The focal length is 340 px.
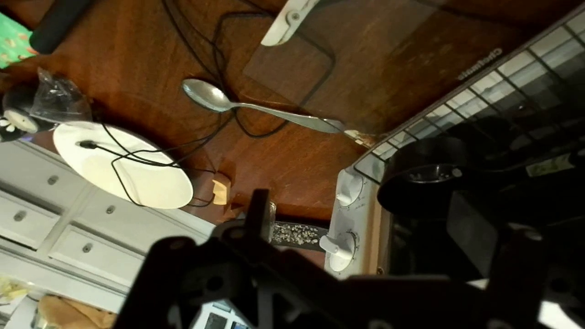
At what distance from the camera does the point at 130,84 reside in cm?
42.3

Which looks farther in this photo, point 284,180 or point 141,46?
point 284,180

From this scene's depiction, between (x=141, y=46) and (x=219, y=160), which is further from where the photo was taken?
(x=219, y=160)

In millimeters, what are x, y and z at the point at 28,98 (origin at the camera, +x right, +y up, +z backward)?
(-334, 84, -420)

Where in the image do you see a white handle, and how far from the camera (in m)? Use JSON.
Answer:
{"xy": [285, 23], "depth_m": 0.267}

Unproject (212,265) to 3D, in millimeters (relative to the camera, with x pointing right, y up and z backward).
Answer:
(-27, -33, -111)

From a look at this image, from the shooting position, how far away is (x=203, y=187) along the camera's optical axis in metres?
0.580

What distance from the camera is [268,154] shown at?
0.467 m

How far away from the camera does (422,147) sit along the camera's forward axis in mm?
276

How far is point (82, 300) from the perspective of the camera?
1359 millimetres

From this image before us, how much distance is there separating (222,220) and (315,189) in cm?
20.5

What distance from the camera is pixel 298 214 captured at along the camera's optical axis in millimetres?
577

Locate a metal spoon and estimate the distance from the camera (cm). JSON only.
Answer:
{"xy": [207, 94], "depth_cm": 39.6}

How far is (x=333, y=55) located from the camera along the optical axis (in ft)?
1.068

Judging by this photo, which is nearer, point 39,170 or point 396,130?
point 396,130

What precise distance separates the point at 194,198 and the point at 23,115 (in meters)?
0.276

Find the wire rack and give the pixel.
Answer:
(475, 93)

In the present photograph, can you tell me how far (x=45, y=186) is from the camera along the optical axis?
1.401 metres

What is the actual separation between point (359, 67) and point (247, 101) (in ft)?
0.462

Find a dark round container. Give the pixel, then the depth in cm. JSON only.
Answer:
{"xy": [421, 159], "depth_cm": 26.5}

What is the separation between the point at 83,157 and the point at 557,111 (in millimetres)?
621
